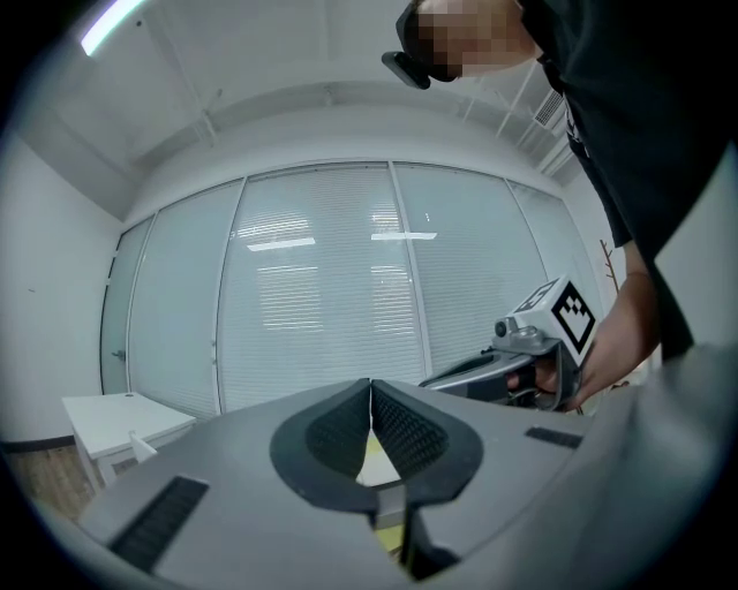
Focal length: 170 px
The range from the camera to the point at [344, 137] is 120.2 cm.
The point at [488, 168] has a depth from the camera of 123.6 cm.
The point at [334, 305] appears at a camera distance of 88.4 cm.
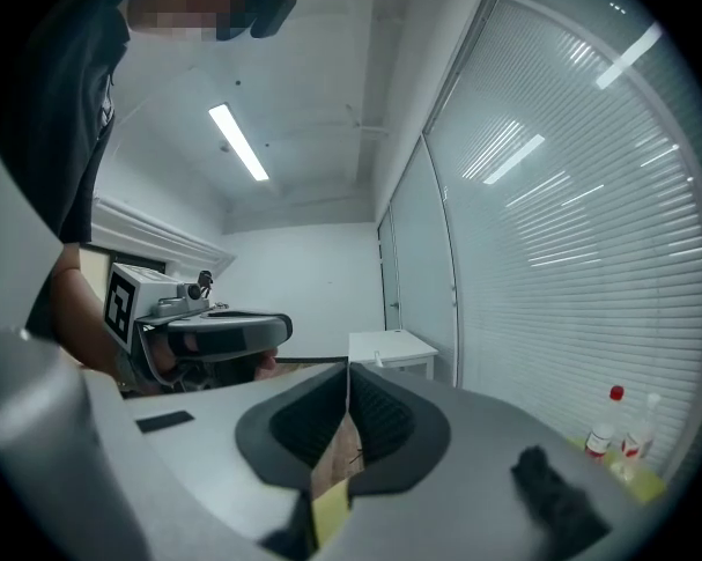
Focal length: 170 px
The range from the camera to the point at [224, 238] is 316.9 cm.
The point at [282, 302] has a depth from the camera of 309.0 cm.
The point at [307, 139] appears at a camera distance of 216.6 cm.
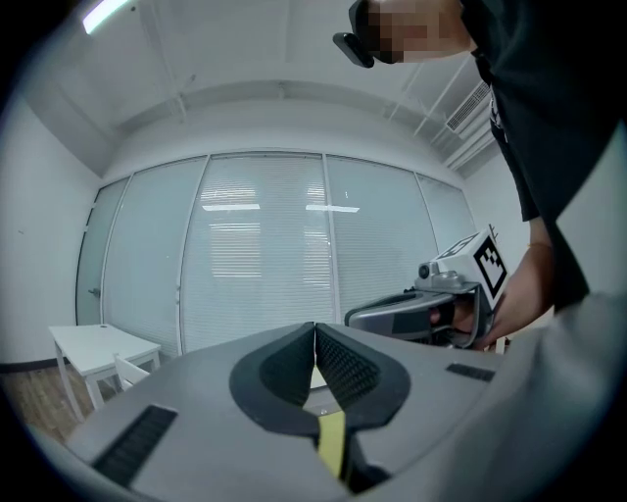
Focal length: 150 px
The range from the camera to the point at [250, 234] is 103.6 cm.
The point at [419, 140] has a depth from the camera of 173.1 cm.
The point at [389, 281] appears at a camera distance of 110.7 cm.
